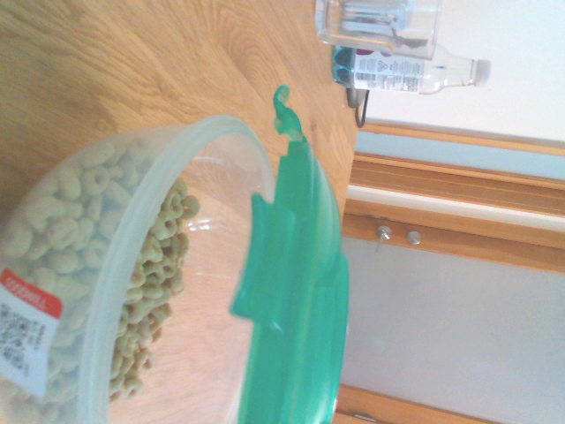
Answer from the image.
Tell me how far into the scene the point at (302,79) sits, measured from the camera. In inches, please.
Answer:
24.0 inches
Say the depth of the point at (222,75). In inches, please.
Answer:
15.7 inches
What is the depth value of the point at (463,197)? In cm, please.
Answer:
225.7 centimetres
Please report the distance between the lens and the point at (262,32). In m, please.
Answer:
0.465 metres
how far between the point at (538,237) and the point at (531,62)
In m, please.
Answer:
1.473 metres
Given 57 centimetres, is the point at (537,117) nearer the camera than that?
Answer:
No
